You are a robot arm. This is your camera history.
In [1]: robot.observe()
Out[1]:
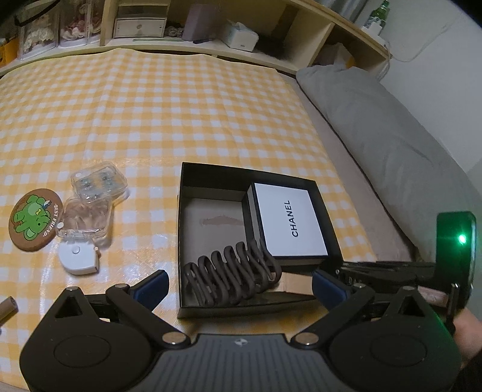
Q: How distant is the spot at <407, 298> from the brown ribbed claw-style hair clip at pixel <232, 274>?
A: 17 centimeters
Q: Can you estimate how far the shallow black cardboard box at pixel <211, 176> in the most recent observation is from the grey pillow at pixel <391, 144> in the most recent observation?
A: 47 centimeters
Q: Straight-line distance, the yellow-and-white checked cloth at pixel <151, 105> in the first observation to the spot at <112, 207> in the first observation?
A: 24 centimeters
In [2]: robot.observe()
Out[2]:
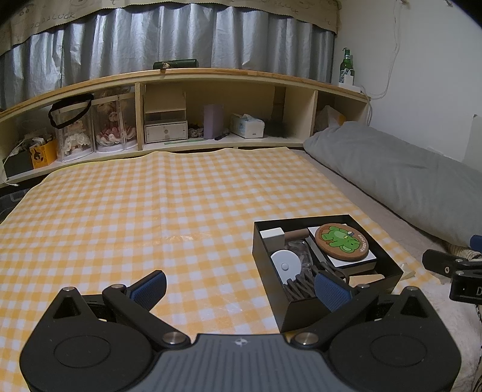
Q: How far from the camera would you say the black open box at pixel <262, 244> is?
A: 33 centimeters
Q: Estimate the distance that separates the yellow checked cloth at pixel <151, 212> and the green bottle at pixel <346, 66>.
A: 116 centimeters
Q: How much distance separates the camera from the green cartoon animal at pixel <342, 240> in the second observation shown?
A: 35 centimeters
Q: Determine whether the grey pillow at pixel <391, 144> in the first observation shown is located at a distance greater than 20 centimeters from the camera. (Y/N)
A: Y
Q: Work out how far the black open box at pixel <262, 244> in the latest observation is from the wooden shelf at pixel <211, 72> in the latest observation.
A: 63 centimeters
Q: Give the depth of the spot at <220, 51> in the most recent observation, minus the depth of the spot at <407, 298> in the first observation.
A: 77 centimeters
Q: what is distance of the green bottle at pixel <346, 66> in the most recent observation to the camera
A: 87 centimeters
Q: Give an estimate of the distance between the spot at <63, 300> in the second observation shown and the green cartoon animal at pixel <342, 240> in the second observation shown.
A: 37 centimeters
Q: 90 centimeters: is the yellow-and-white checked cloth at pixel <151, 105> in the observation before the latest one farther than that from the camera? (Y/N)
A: N
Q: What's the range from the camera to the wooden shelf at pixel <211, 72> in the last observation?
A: 64 centimeters
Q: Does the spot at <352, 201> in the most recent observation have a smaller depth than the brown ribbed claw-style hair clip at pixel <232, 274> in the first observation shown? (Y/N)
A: N
